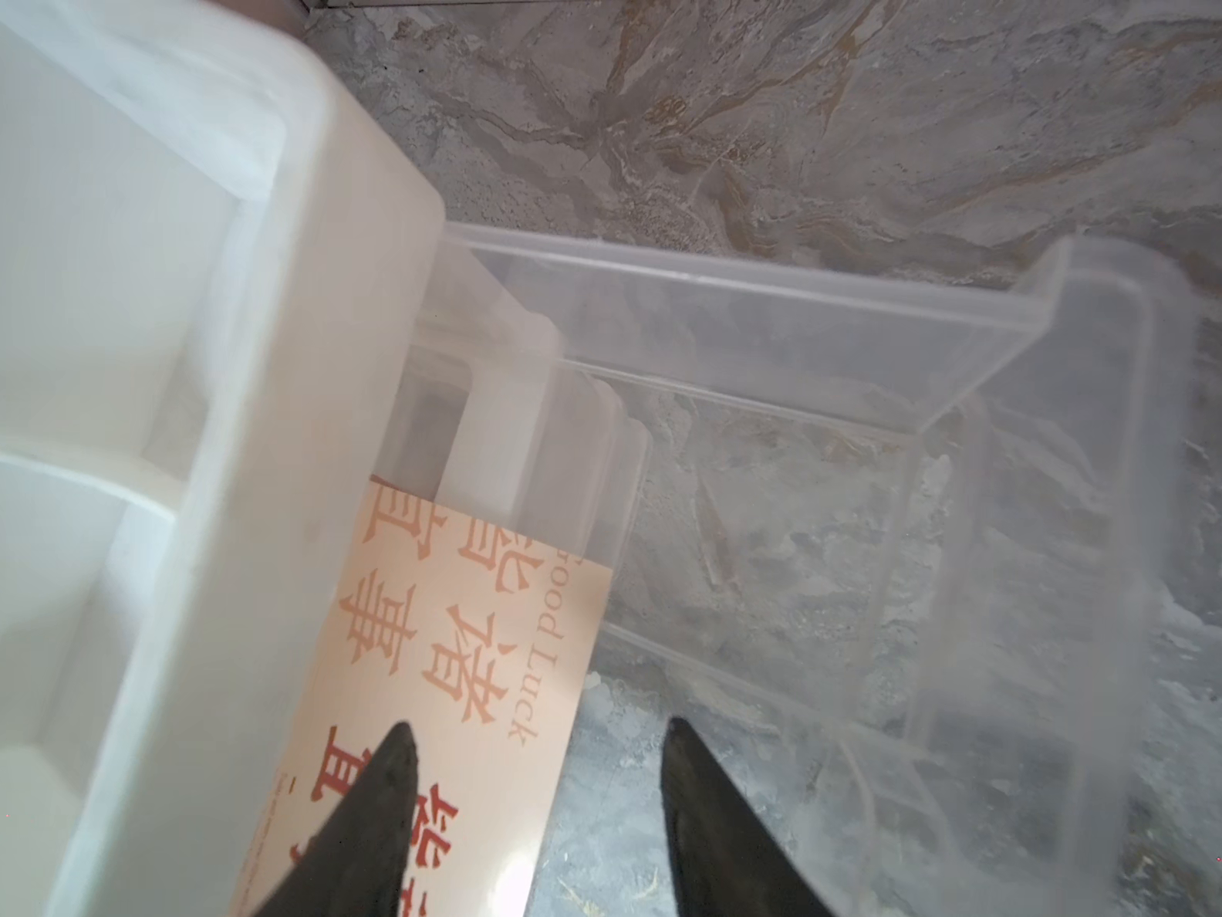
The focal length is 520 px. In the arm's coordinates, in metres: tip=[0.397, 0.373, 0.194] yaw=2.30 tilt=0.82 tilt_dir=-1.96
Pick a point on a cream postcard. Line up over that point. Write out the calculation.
Cream postcard: pixel (474, 641)
Spot straight below the gripper: (700, 659)
Gap right in the picture ≈ -0.038 m
Gap up in the picture ≈ 0.014 m
Picture right, in the arm's axes = (cos(yaw), sin(yaw)) = (cos(2.30), sin(2.30)) = (-0.666, 0.746)
Picture up, in the arm's axes = (-sin(yaw), cos(yaw)) = (-0.746, -0.666)
Move = gap right × picture right + gap up × picture up = -0.038 × (-0.666, 0.746) + 0.014 × (-0.746, -0.666) = (0.015, -0.038) m
New position = tip + move = (0.397, 0.373) + (0.015, -0.038) = (0.412, 0.335) m
Distance to move = √(0.015² + (-0.038)²) = 0.041 m
Lined up before moving (within 0.02 m)? 0.041 ≥ 0.02, so no
